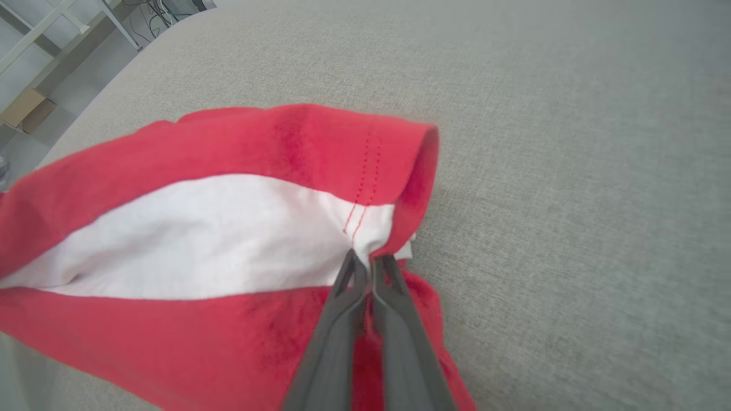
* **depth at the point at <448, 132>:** 15.0 centimetres
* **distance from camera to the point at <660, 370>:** 8.4 centimetres
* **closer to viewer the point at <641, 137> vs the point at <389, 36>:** the point at <641, 137>
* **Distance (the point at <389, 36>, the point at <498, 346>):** 21.8 centimetres
